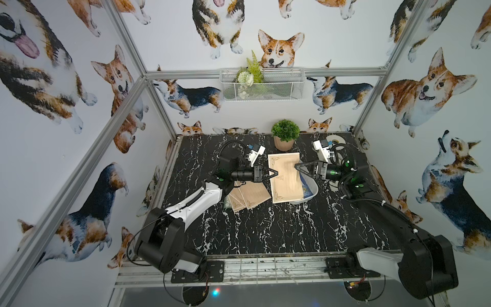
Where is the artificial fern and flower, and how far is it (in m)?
(246, 77), 0.837 m
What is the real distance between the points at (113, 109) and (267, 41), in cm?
69.7
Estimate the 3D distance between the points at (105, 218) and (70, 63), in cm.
51.9
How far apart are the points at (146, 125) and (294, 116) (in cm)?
81.4
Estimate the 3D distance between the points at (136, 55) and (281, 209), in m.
0.96
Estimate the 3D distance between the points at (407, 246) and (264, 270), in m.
0.53
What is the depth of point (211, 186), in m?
0.60
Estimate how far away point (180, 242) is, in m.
0.45
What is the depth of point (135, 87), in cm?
86.5
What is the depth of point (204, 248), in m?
0.81
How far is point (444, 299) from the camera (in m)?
0.70
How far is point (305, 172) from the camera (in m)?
0.65
